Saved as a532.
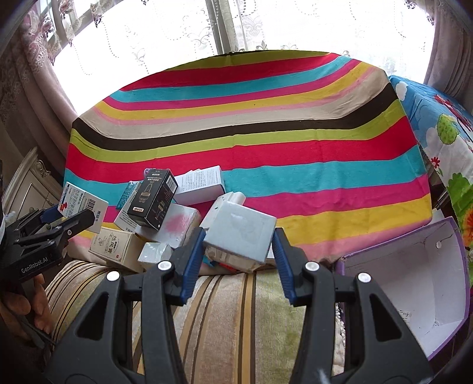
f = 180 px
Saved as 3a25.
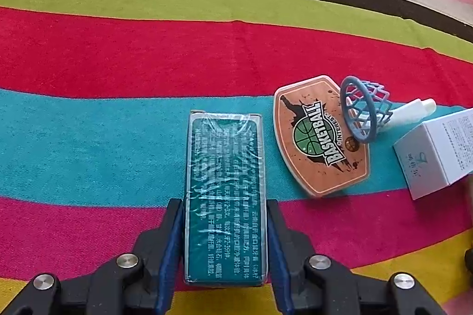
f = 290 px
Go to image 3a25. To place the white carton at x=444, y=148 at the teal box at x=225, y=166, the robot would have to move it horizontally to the left in the image.
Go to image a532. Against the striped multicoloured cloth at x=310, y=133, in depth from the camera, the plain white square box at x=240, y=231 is closer.
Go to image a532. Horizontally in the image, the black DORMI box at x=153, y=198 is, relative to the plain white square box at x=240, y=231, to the left.
